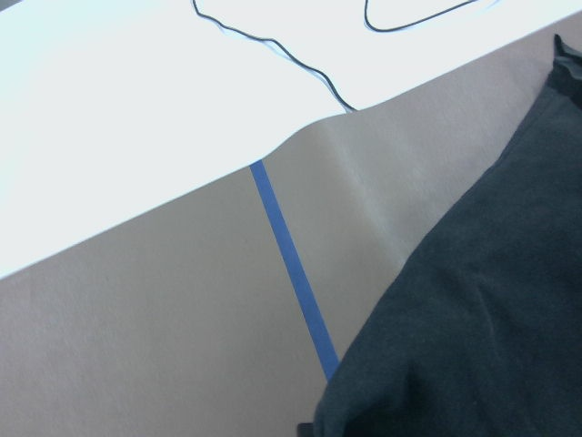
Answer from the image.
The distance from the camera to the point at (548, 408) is 7.6in.
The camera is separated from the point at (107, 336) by 11.1in.
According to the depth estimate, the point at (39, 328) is 11.8in from the camera.
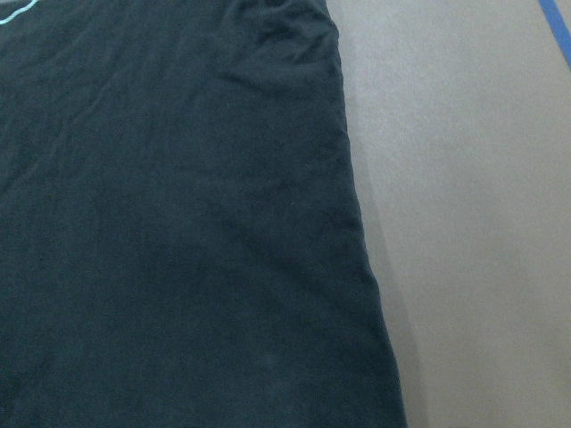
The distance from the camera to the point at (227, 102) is 11.0in.
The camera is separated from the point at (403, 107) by 10.4in.
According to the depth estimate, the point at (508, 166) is 9.4in from the camera.
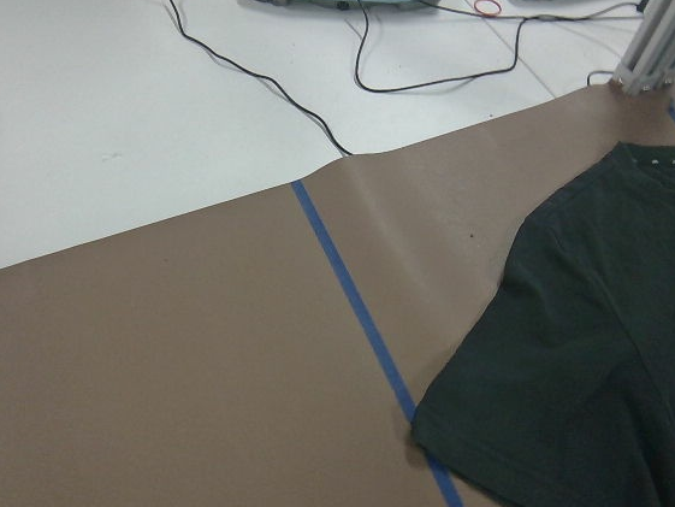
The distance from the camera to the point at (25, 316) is 17.1in.
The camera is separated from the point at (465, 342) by 16.9in.
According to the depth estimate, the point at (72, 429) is 15.3in from the camera.
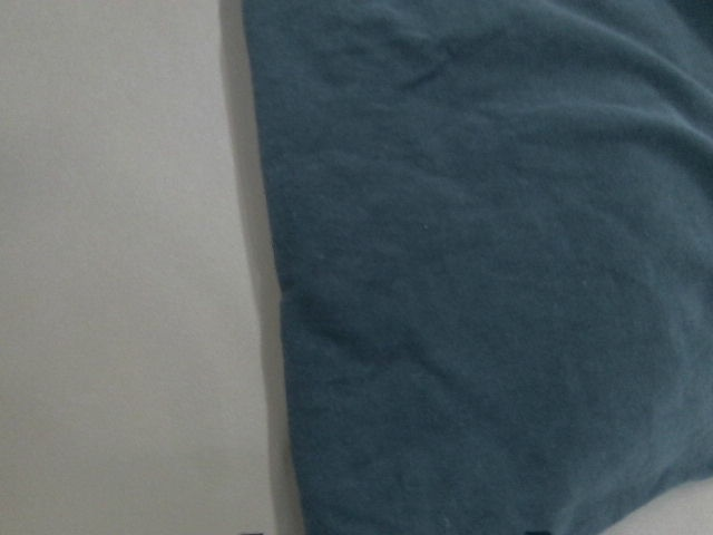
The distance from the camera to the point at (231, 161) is 7.0in.
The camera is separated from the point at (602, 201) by 7.7in.
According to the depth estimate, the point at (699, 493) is 8.0in from the camera.
